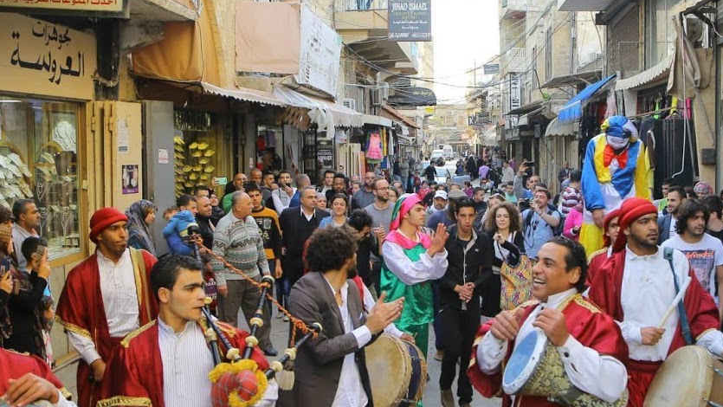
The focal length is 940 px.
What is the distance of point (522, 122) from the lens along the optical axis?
142 feet

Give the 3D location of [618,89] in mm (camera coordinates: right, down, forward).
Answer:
(5176, -2298, 18463)

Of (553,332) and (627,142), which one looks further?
(627,142)

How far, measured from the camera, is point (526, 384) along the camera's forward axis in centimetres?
359

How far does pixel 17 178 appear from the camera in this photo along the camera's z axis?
10.1 meters

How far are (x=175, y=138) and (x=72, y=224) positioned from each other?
173 inches

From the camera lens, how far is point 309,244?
4.98 m

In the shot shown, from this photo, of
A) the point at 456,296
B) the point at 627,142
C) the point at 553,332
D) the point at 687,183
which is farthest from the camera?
the point at 687,183

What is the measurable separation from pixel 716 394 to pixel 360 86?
32.6 m

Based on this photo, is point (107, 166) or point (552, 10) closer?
point (107, 166)

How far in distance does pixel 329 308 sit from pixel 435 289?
3.14 metres

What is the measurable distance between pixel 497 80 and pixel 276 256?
57128 mm

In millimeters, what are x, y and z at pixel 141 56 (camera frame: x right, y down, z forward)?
(-2734, -1842, 12171)

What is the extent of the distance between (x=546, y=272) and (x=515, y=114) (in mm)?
39103

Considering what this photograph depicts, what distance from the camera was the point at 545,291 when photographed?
13.2 feet

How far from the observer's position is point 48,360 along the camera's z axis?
7330mm

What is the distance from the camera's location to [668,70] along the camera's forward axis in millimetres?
15359

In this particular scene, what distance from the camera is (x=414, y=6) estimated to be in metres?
29.9

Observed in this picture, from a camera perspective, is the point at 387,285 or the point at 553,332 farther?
the point at 387,285

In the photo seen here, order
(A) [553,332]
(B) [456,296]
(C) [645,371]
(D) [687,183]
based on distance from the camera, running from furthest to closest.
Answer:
1. (D) [687,183]
2. (B) [456,296]
3. (C) [645,371]
4. (A) [553,332]

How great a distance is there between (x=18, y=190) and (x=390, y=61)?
3065 cm

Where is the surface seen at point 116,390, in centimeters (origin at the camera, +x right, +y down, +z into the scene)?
(-98, 75, 389)

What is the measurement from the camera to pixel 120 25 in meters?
11.6
